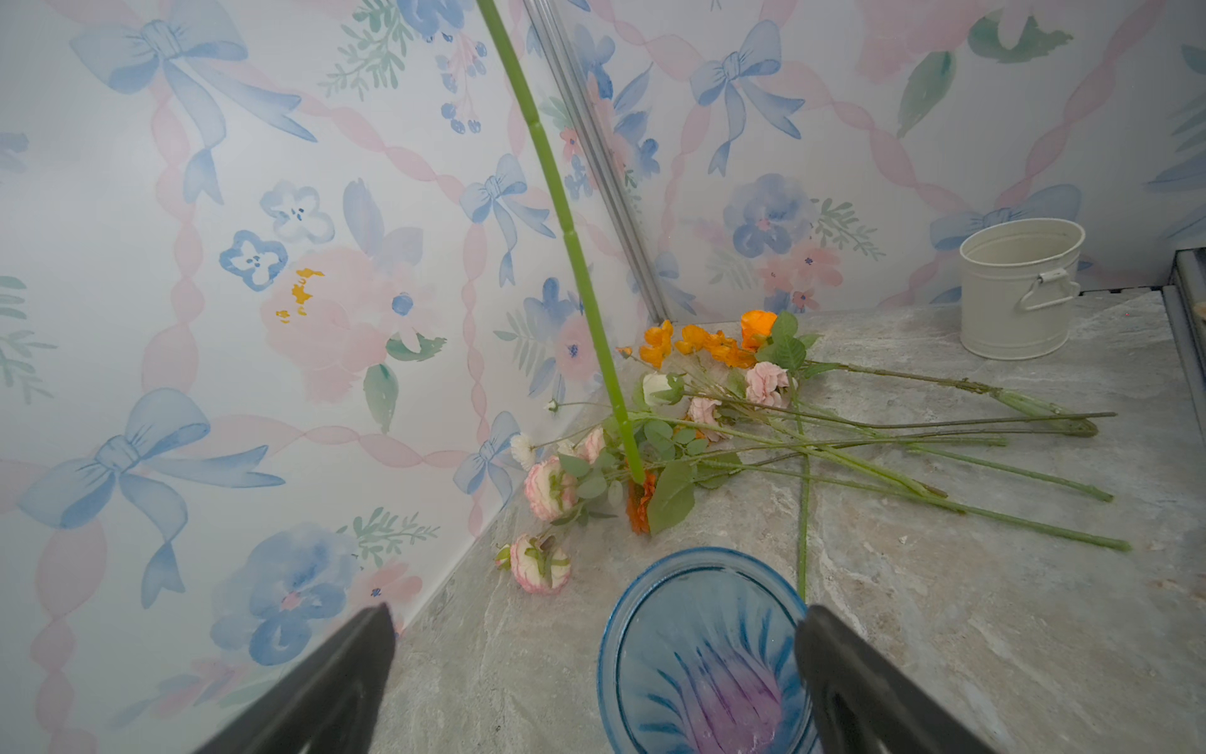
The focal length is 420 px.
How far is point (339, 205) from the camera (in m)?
0.549
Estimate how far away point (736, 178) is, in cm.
72.9
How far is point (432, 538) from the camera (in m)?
0.644
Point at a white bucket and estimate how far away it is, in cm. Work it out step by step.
Pixel: (1002, 278)
Endpoints: (1022, 220), (1022, 359)
Apparent size = 359 − 220 = 139 px
Real size ≈ 14.6 cm
Distance from the camera = focal length × real size / apparent size = 420 × 14.6 / 139 = 44.1 cm
